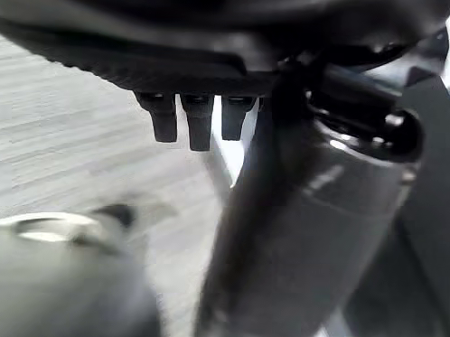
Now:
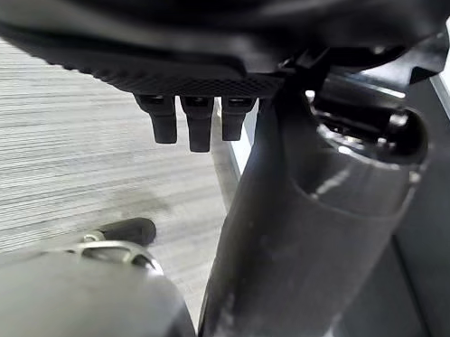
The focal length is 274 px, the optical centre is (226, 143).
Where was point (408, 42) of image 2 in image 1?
on the gripper
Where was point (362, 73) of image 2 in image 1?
moved
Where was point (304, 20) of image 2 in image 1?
on the gripper
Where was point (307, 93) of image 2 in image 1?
moved
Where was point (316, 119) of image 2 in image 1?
on the gripper
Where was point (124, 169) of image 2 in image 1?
[72, 134]
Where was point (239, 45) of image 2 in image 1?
on the gripper
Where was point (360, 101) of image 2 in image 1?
on the gripper
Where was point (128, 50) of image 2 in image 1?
on the gripper
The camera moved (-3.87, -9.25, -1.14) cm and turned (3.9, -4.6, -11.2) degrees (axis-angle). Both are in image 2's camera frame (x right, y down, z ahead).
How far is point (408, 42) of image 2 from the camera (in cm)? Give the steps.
Same point in image 1: it moves with the camera, so can't triangulate
Estimated depth: about 6.3 cm
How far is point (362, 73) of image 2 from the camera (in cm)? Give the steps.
Same point in image 1: it moved, so can't triangulate
Estimated depth: about 7.3 cm
